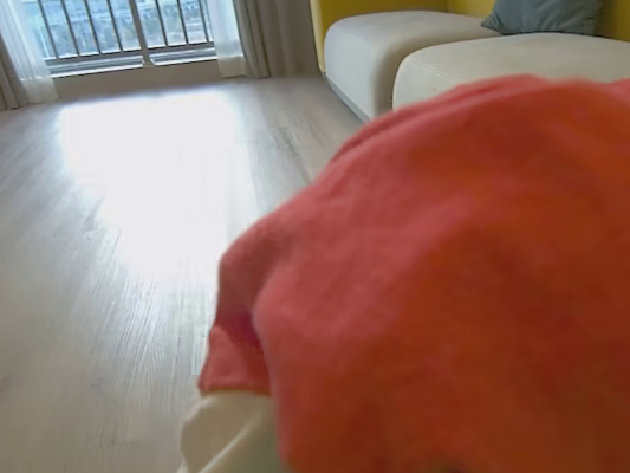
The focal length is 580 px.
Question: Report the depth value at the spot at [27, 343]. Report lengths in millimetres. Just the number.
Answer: 1130

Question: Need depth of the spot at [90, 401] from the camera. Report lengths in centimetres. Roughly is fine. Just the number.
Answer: 94

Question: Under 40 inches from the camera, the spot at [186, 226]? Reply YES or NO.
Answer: NO.

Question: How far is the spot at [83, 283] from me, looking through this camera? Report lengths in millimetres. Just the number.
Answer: 1320

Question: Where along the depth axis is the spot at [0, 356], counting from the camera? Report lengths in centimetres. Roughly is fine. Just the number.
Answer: 110

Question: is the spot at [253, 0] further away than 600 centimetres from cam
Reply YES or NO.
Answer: NO.

